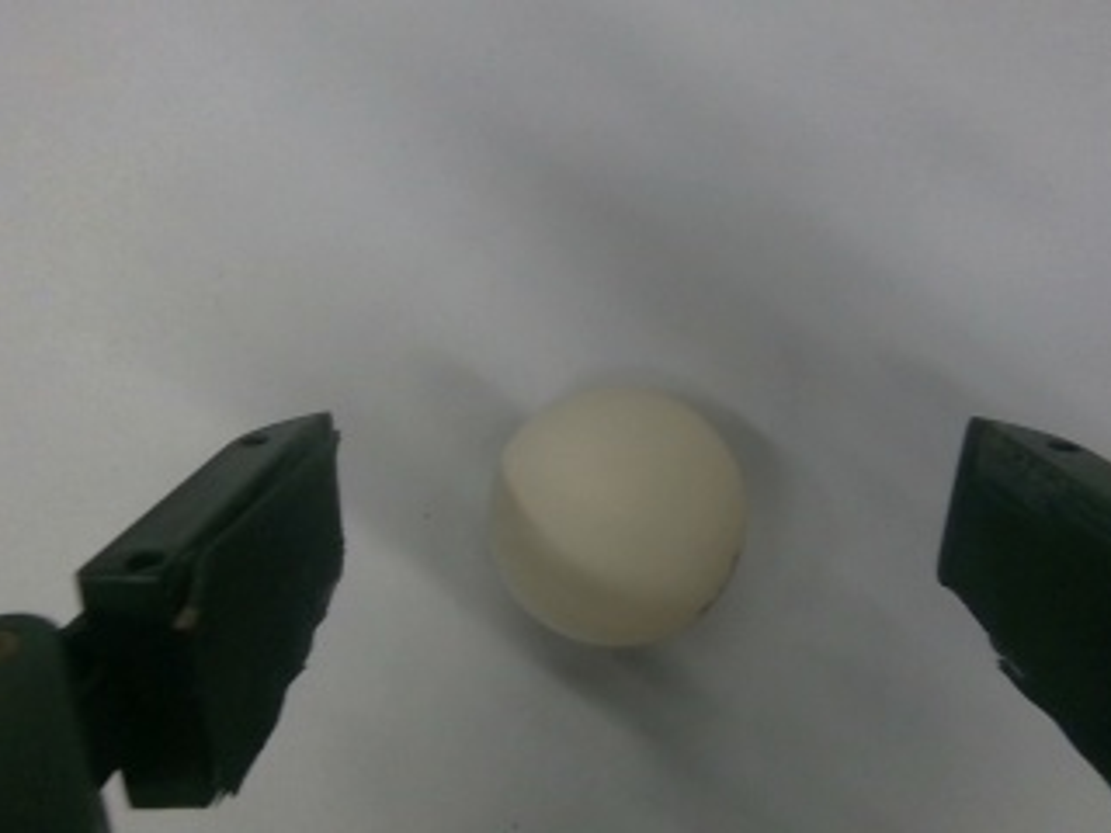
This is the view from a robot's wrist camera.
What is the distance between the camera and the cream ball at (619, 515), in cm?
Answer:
10.2 centimetres or so.
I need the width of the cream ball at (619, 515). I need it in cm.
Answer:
Maybe 3.8 centimetres.
